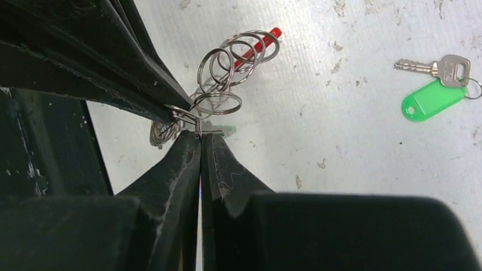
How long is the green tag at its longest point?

4 centimeters

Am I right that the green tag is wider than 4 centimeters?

No

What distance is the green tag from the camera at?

26 centimeters

